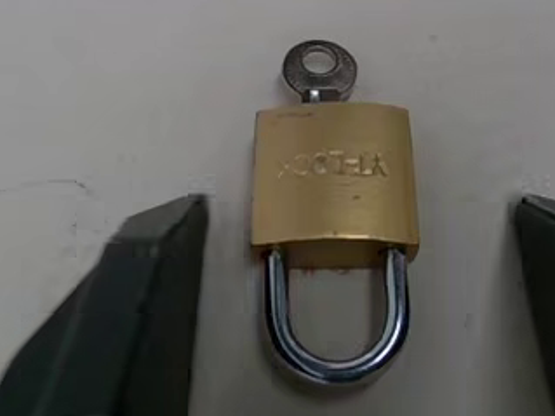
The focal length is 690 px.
> Does the brass padlock fit in 2 in of space side to side? (yes/no)
yes
> How much distance separates the camera from the brass padlock? A rough figure will do.
4 in
